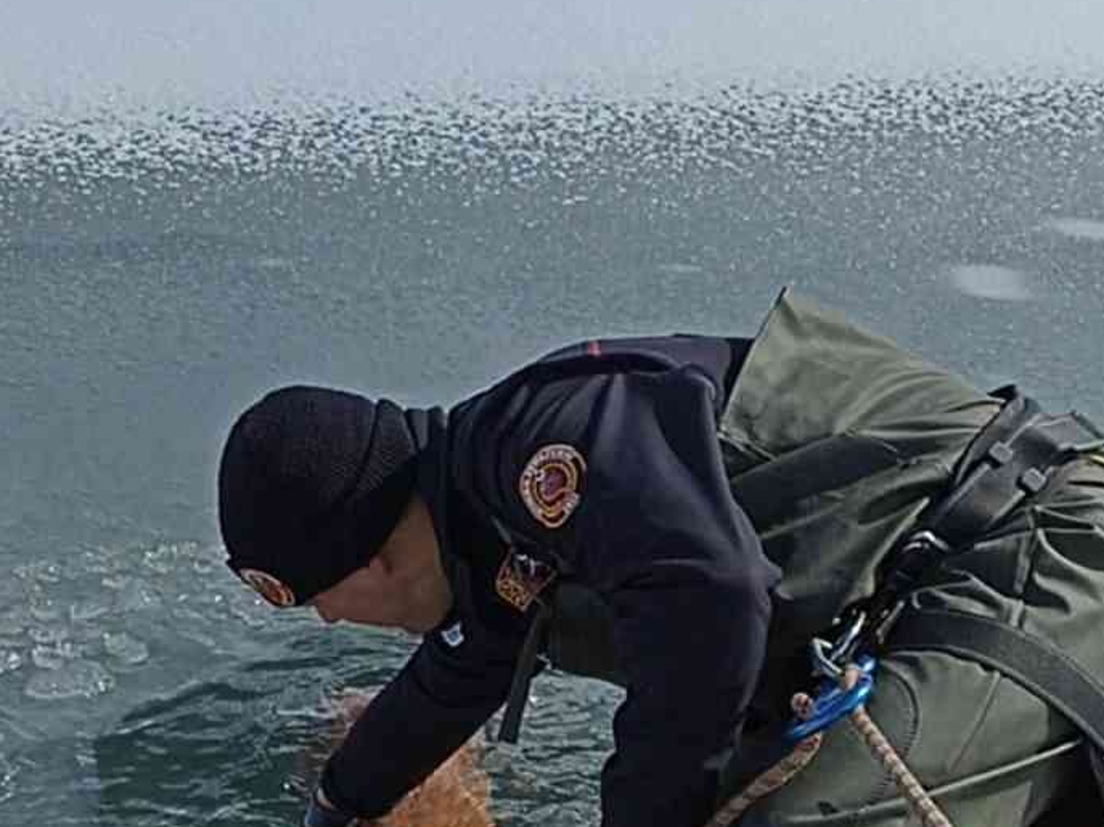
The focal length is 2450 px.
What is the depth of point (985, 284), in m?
6.258
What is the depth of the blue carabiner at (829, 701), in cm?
253.1
